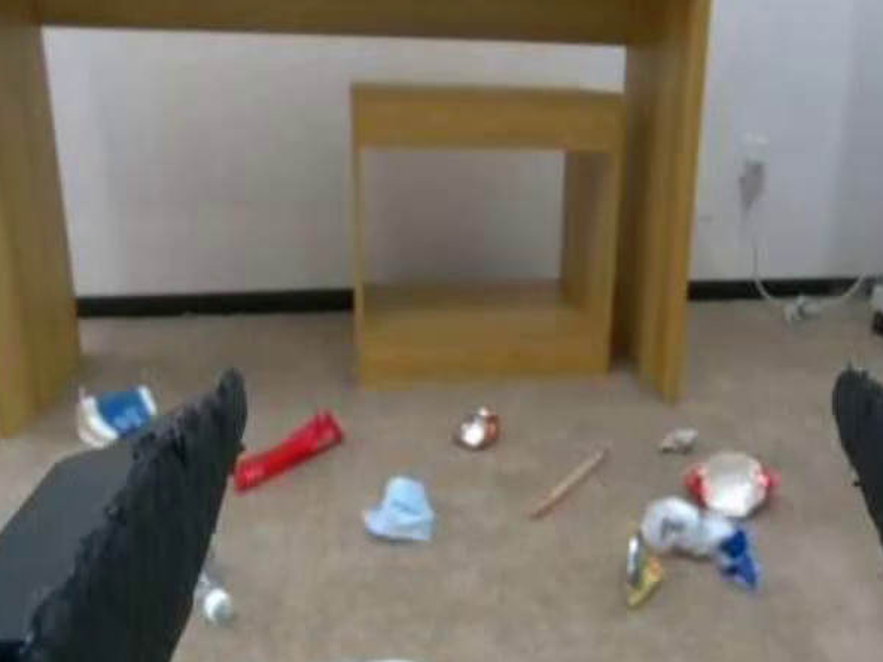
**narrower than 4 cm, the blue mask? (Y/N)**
N

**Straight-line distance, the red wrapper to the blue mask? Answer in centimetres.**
Approximately 28.6 cm

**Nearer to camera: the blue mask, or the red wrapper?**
The blue mask

